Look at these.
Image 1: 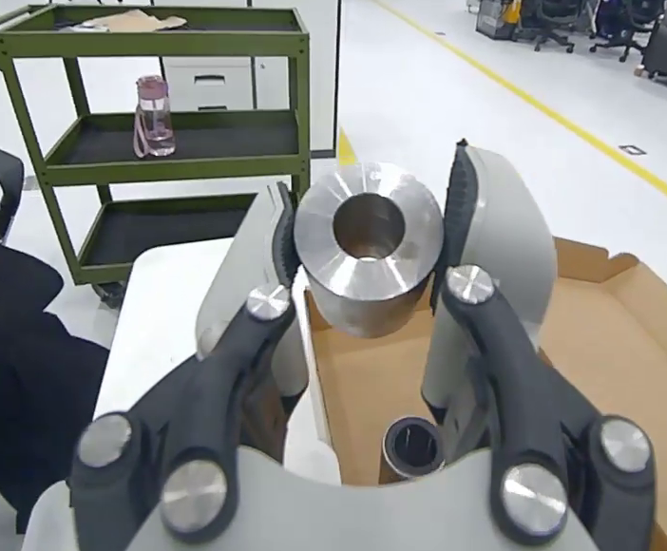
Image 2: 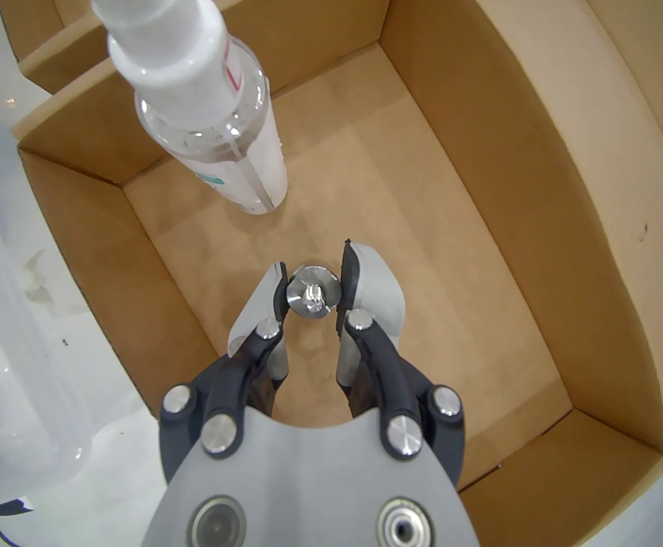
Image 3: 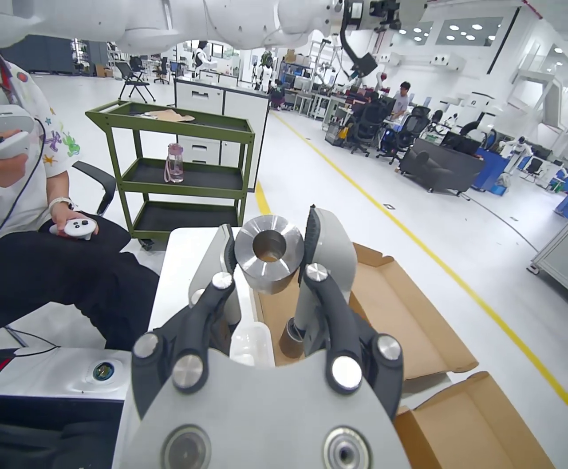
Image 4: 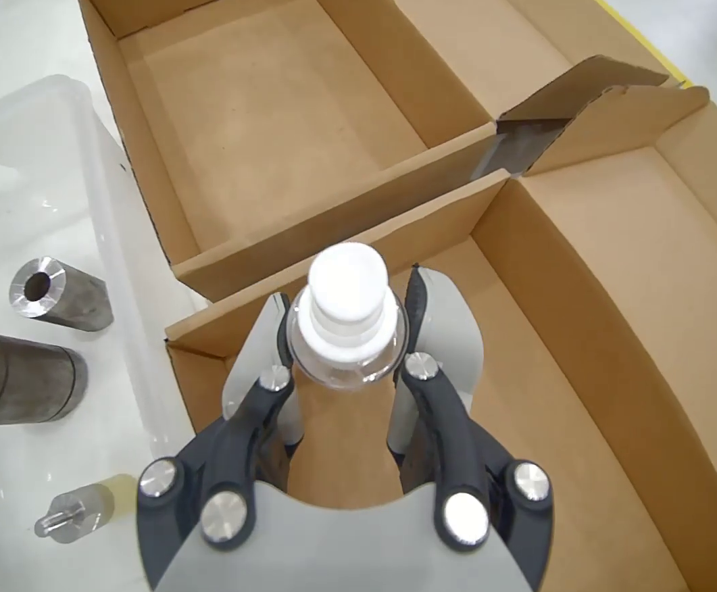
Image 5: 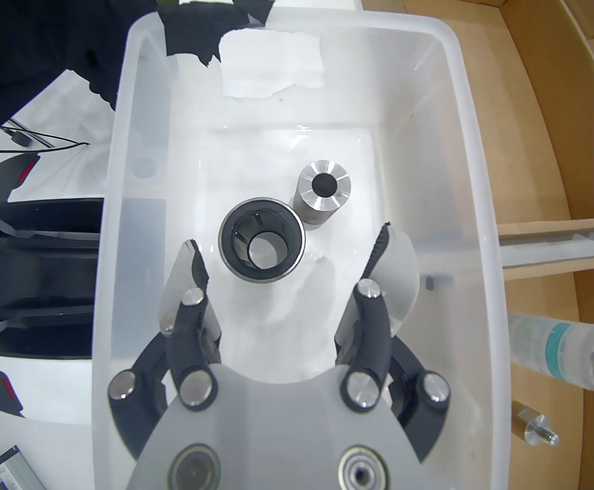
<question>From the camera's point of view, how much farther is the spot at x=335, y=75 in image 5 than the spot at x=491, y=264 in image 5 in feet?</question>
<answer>About 0.2 feet</answer>
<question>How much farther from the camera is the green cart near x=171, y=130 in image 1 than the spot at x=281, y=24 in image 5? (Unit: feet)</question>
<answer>3.7 feet</answer>
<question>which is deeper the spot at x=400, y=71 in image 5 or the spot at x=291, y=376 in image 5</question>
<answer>The spot at x=291, y=376 in image 5</answer>
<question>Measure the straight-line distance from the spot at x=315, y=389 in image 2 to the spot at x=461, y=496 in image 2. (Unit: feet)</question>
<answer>About 0.4 feet</answer>
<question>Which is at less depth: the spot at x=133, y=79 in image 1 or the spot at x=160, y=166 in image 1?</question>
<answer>The spot at x=160, y=166 in image 1</answer>
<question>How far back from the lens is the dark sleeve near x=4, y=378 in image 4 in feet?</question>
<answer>About 0.5 feet</answer>
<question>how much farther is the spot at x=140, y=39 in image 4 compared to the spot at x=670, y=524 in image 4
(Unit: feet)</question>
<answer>About 0.4 feet</answer>
